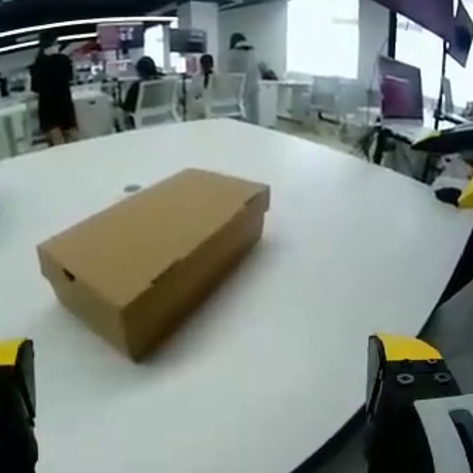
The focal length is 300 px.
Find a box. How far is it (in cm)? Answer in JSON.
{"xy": [132, 268], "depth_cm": 27.9}
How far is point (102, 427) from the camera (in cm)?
20.8
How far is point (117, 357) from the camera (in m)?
0.282
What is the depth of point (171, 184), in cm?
45.5
